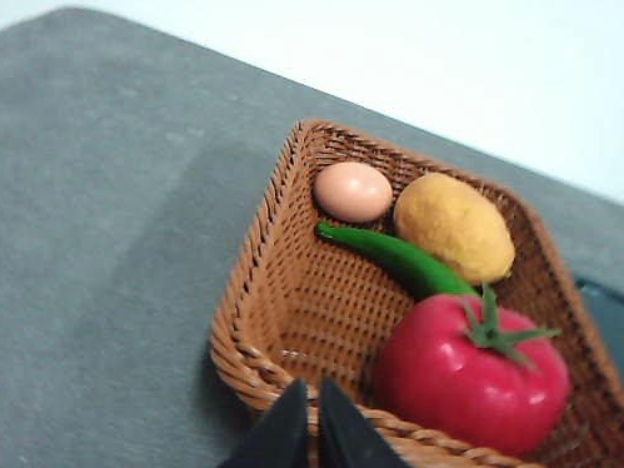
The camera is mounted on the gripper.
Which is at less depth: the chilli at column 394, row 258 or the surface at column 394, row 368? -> the surface at column 394, row 368
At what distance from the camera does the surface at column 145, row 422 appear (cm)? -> 23.6 cm
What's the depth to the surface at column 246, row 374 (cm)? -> 19.4 cm
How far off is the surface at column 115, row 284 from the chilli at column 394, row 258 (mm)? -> 173 mm
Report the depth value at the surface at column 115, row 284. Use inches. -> 11.7 in
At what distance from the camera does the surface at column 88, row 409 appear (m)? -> 0.232 m
